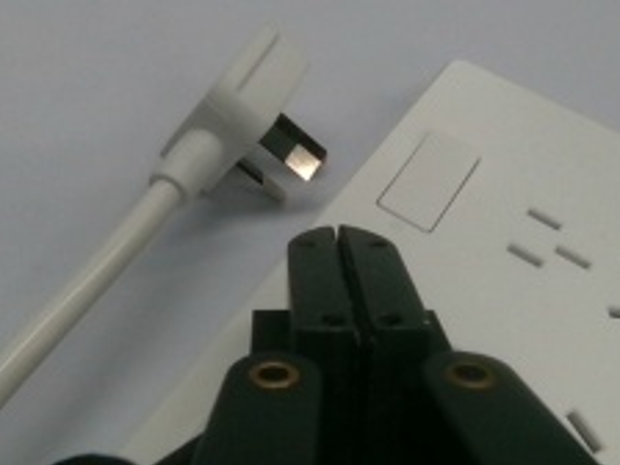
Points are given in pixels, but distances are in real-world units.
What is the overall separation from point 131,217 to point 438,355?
0.07 metres

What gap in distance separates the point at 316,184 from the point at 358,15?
0.09 metres

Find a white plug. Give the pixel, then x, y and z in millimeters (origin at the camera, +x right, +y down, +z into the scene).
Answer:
(250, 120), at (-14, -26, 139)

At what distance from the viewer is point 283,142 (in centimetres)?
15.4

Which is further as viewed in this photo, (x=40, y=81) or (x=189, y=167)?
(x=40, y=81)

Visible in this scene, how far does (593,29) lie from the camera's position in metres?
0.24

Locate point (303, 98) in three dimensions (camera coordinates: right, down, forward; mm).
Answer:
(-3, -42, 191)

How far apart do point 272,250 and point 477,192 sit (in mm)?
52

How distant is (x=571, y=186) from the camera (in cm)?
14.8

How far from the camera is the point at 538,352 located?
0.12m

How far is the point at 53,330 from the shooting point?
10.7cm

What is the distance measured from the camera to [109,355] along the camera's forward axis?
5.22 inches

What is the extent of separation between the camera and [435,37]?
22.0 centimetres

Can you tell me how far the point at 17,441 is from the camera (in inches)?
4.67

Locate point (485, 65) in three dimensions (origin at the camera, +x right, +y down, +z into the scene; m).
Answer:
(0.061, -0.059, 0.214)

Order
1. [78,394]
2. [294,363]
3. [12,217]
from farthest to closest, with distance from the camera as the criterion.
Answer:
[12,217]
[78,394]
[294,363]

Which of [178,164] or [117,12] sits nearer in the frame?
[178,164]

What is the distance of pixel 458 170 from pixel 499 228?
0.02m
